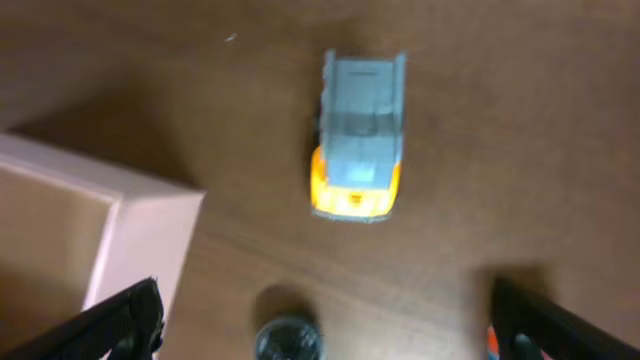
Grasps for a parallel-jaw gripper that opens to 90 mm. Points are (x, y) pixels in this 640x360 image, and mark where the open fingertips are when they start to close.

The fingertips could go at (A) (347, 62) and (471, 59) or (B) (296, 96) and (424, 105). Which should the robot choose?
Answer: B

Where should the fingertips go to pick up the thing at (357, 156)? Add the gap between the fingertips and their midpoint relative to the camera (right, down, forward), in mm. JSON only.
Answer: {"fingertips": [[305, 123], [412, 130]], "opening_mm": 70, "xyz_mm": [27, -34, 211]}

